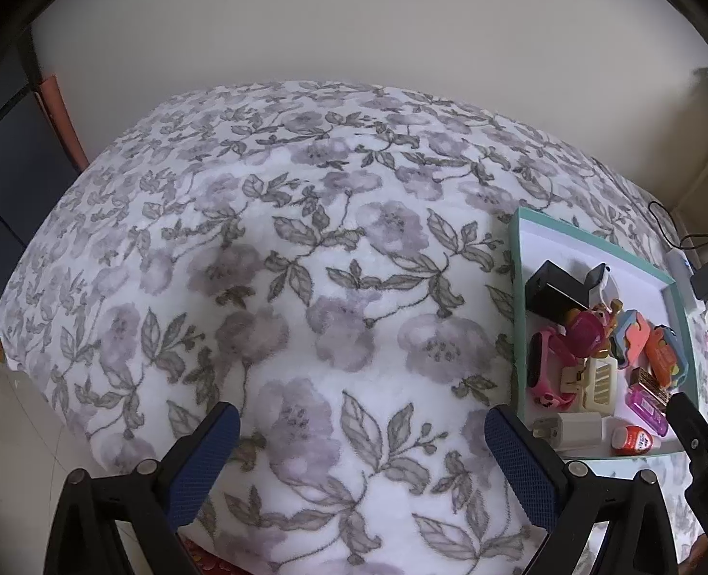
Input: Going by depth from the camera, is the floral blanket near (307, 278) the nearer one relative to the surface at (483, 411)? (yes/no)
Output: No.
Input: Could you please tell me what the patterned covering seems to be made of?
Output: It seems to be made of soft fabric.
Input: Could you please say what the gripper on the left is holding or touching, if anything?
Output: It doesn't appear to be holding anything, as its jaws are open and empty.
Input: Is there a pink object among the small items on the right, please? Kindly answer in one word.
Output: Yes
